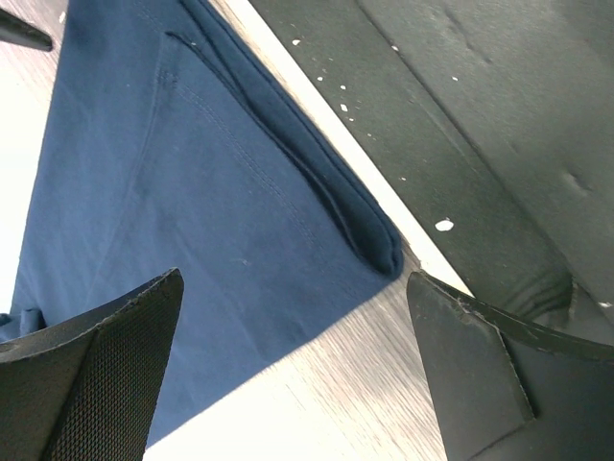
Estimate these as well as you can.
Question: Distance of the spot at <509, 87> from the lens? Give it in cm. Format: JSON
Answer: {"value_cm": 11.5}

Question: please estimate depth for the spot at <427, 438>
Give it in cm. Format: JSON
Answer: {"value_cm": 17.6}

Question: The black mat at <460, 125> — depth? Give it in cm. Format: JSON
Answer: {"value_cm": 12.5}

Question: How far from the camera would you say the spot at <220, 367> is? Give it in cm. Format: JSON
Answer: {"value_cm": 25.0}

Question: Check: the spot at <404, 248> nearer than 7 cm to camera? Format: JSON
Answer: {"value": false}

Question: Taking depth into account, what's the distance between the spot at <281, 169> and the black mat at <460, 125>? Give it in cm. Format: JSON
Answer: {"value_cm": 8.2}

